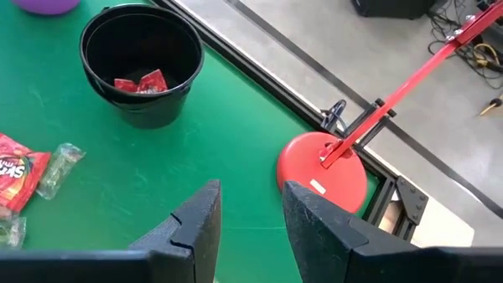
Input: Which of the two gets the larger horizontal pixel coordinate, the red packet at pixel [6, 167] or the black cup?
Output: The black cup.
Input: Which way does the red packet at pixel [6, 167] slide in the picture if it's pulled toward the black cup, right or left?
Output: Right.
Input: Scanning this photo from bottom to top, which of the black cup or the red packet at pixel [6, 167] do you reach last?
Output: The black cup.
